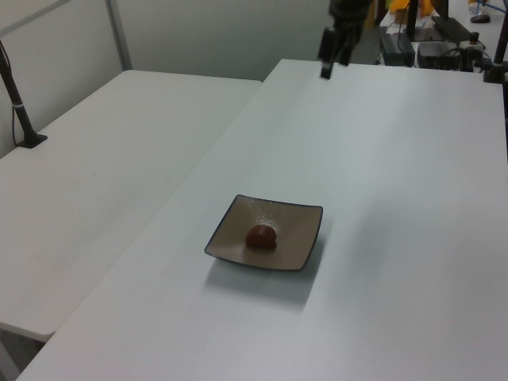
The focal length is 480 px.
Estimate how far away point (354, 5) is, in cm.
88.9
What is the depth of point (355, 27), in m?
0.968
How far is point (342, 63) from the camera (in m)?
1.038
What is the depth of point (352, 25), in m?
0.949
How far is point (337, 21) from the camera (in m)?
0.914
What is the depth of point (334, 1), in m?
0.906
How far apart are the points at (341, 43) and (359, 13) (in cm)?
6.3
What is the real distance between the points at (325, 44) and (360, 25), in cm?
12.9
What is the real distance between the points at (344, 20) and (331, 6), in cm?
3.8
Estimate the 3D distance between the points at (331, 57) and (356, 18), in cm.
8.3
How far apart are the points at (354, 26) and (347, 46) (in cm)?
5.8
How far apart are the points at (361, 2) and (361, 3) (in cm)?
0.2
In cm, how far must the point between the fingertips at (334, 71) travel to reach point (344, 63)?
4.4
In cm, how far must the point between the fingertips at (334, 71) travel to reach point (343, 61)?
4.4
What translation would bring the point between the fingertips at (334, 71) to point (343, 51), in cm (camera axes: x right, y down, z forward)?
2.1, -4.4, 1.6
